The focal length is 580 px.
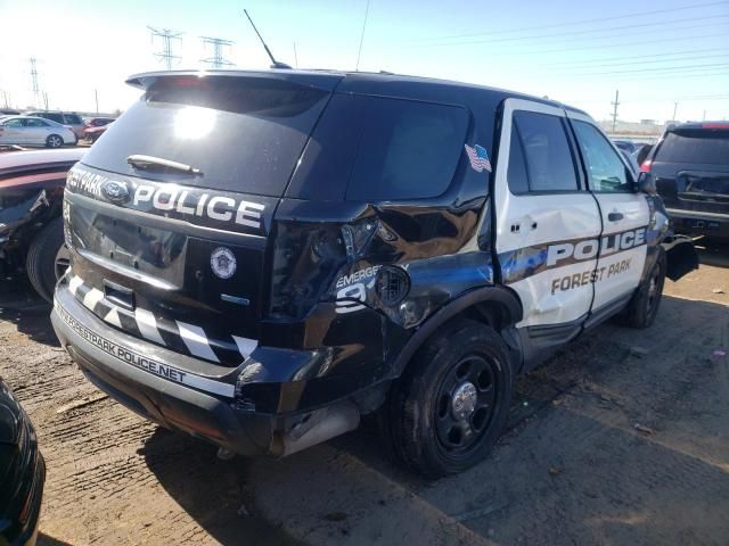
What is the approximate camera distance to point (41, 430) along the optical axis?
10.5 feet

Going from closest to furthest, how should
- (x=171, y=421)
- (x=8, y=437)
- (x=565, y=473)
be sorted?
(x=8, y=437) < (x=171, y=421) < (x=565, y=473)

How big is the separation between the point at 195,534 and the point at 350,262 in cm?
138

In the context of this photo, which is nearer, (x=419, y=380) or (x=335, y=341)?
(x=335, y=341)

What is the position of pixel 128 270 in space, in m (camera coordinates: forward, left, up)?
(2.47, 1.01, 0.01)

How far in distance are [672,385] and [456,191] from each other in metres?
2.62

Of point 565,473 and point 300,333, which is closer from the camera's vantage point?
point 300,333

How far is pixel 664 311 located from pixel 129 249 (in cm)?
538

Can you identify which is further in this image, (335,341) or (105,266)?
(105,266)

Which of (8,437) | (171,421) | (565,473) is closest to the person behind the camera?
(8,437)

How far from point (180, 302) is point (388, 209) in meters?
0.90

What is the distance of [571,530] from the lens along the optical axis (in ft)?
8.52

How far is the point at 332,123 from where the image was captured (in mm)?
2260

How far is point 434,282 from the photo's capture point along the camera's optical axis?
2.53m

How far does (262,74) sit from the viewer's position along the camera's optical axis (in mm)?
2404

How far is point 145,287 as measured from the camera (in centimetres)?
239

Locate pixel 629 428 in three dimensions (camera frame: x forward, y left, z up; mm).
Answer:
(3516, -1611, -946)

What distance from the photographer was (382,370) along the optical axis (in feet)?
7.78

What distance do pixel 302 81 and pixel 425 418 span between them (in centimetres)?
157

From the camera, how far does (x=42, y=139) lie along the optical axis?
2569cm

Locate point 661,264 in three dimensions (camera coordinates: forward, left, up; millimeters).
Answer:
(5332, -2737, 79)

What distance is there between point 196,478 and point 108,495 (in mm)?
397

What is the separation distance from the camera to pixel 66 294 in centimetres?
289
